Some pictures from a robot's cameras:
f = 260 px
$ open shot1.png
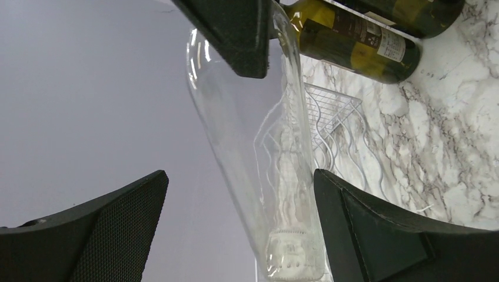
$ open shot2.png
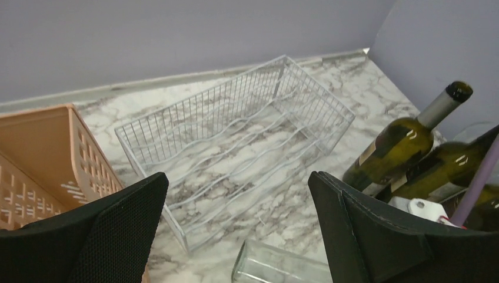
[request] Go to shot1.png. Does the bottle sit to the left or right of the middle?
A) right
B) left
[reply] A
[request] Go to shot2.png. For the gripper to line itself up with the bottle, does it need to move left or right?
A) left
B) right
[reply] B
